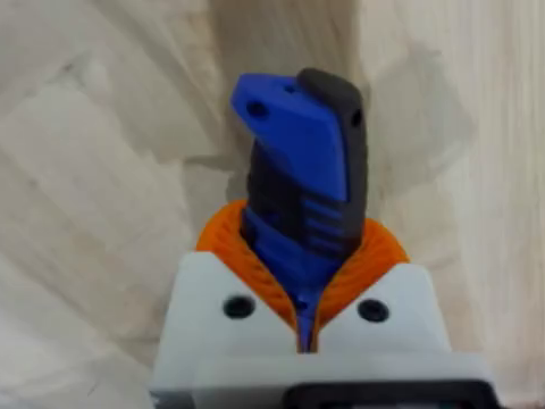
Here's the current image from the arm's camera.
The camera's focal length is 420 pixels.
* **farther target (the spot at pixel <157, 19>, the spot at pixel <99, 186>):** the spot at pixel <99, 186>
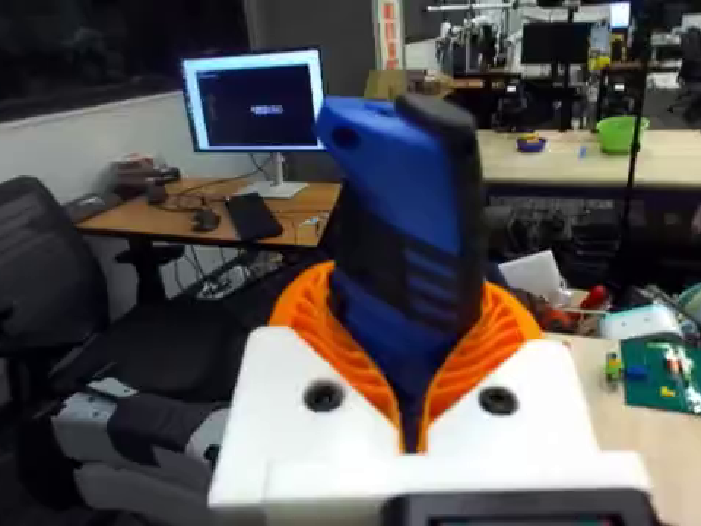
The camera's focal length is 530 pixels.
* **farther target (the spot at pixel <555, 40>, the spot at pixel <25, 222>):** the spot at pixel <555, 40>
